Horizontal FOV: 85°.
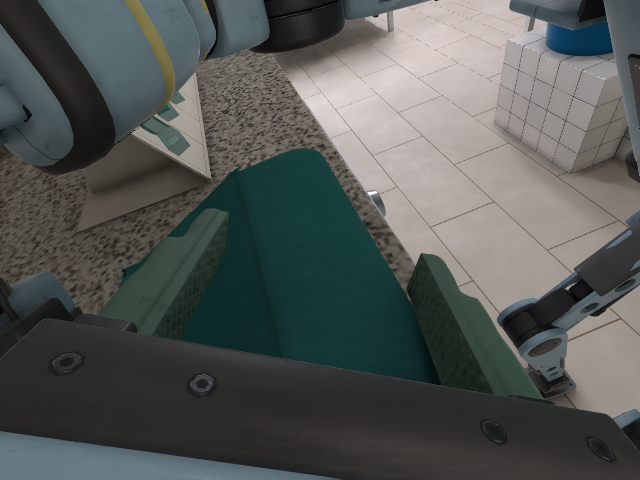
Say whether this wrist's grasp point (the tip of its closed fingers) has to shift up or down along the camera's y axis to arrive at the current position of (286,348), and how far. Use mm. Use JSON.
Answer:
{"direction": "down", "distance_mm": 41}

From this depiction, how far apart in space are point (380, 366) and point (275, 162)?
160mm

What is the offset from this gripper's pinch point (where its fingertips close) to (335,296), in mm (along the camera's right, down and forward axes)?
(6, 21, 8)

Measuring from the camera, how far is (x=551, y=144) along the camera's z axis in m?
1.56

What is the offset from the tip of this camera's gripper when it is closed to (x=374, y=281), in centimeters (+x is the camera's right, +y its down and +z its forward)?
(2.4, 1.4, 0.8)

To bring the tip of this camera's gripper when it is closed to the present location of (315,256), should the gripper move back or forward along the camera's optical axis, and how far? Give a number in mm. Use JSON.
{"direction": "forward", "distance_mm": 26}

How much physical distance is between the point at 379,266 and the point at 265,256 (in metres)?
0.06

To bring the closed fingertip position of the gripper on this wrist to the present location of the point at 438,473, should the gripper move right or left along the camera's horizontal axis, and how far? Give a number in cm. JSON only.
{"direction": "right", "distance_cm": 1.7}

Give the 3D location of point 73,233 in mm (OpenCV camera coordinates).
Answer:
(-333, -9, 471)

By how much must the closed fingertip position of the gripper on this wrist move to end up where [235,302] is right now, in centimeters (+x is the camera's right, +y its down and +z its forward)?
(-4.6, 2.8, 3.1)

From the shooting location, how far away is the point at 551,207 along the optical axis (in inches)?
56.21

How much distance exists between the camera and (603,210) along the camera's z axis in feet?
4.47

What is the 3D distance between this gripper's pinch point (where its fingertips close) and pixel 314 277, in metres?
0.02

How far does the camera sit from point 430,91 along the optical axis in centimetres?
222.9

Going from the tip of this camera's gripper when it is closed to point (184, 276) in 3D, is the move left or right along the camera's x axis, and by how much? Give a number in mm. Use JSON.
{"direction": "left", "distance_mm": 40}

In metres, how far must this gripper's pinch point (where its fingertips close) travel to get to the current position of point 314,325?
0.03

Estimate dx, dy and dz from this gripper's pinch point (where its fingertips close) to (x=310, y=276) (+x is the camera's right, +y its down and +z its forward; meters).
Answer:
(-0.006, 0.013, 0.019)

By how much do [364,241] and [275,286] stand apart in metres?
0.05

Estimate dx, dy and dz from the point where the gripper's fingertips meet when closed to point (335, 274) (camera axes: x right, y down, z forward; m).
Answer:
(0.006, 0.011, 0.016)

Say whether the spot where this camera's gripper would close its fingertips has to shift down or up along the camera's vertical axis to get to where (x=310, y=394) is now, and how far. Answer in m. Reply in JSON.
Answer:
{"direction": "down", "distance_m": 0.021}
